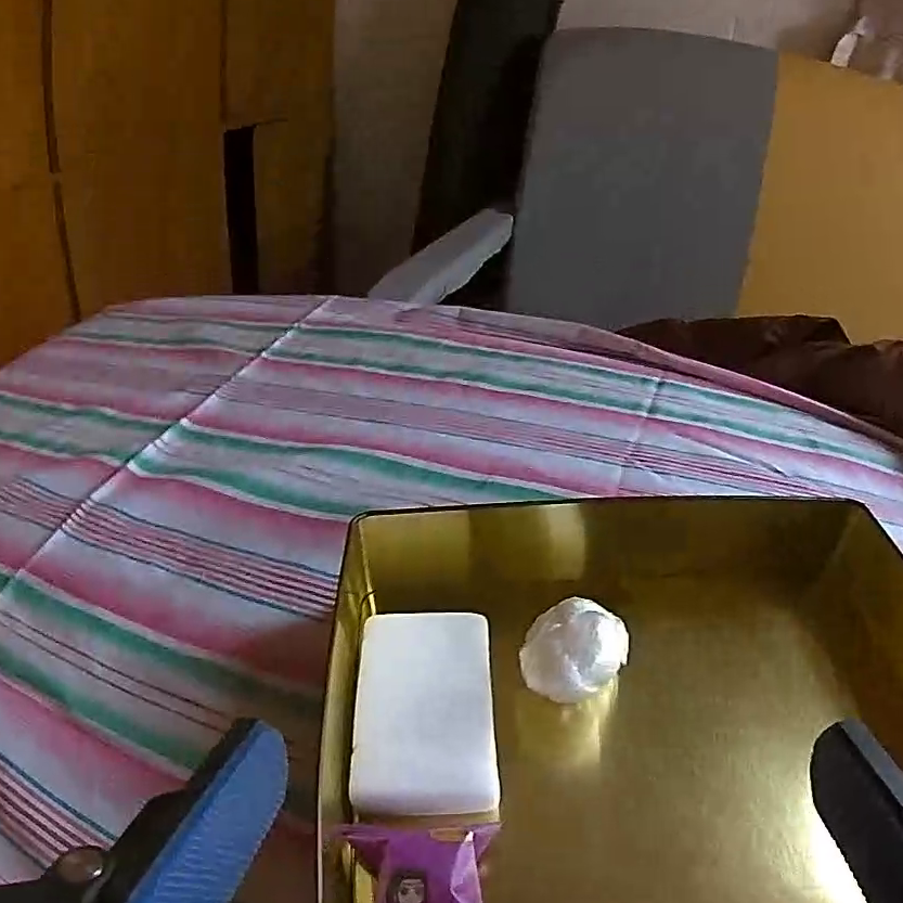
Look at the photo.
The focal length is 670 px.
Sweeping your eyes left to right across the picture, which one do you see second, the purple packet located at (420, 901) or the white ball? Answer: the white ball
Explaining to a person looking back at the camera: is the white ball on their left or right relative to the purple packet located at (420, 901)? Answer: left
